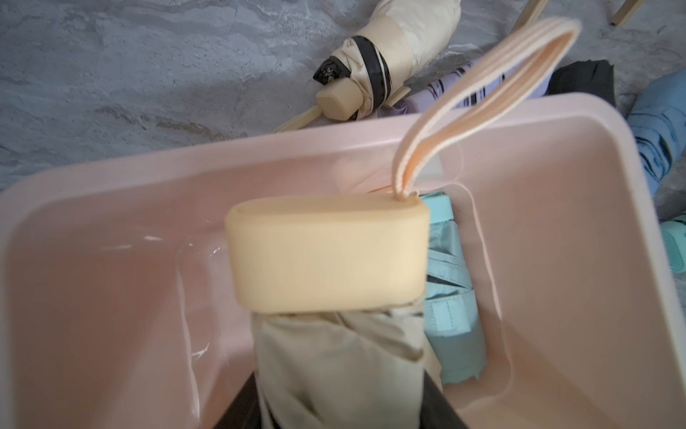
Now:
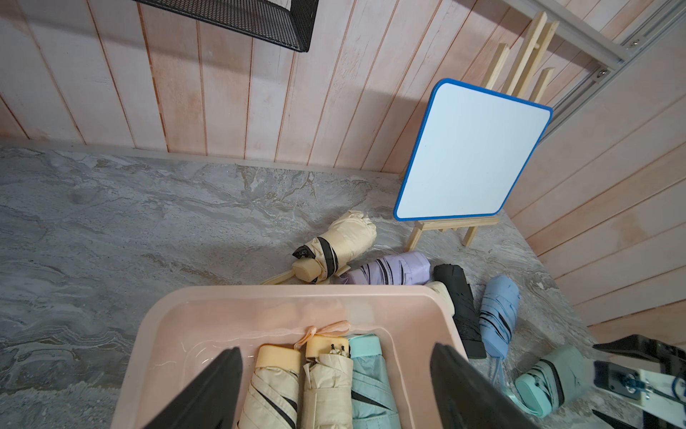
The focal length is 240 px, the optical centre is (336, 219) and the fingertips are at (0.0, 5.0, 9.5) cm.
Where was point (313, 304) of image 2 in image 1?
[347, 158]
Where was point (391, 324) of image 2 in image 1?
[479, 175]
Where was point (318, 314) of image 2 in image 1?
[355, 174]
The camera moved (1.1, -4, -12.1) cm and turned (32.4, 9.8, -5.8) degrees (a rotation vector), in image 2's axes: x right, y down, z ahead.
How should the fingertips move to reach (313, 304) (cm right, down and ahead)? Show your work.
In image 1: (347, 158)
Lens distortion: small, but non-square pixels can throw off triangulation
Depth by eye ≈ 24.8 cm
Right of the camera ≈ -2.4 cm
Down from the camera ≈ 8.2 cm
Offset = (right, down, depth) - fingertips = (-2.4, 8.2, 24.8) - (0.0, 5.0, 9.5) = (-2.4, 3.2, 15.3) cm
If I closed now, would that point be between the fingertips? no
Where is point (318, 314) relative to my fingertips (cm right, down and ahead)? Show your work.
In image 1: (355, 174)
Lens distortion: small
Corrected for the turn = (355, 174) rotated by (-32.4, -9.8, 5.8) degrees = (310, 315)
Shift in x = 310 - 318 = -8 px, too small to triangulate
Depth by eye ≈ 26.8 cm
Right of the camera ≈ -2.0 cm
Down from the camera ≈ 9.9 cm
Offset = (right, down, depth) - fingertips = (-2.0, 9.9, 26.8) - (0.0, 5.0, 9.5) = (-2.0, 4.9, 17.3) cm
If I closed now, would that point be between the fingertips? no
